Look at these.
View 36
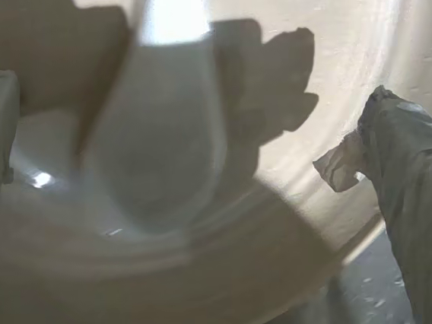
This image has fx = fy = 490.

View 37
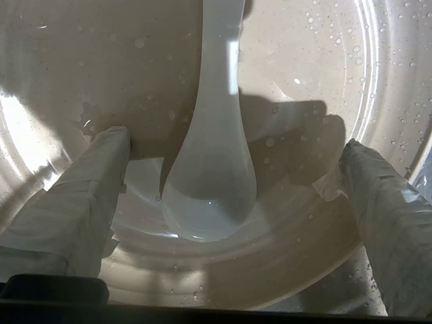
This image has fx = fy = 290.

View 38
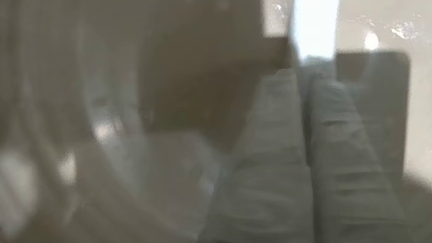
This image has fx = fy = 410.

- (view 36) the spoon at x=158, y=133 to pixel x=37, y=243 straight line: 0.050 m
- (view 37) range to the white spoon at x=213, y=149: 0.136 m
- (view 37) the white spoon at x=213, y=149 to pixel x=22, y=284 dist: 0.092 m
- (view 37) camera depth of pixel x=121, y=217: 0.143 m
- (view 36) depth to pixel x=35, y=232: 0.145 m
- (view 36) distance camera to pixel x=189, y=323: 0.159 m
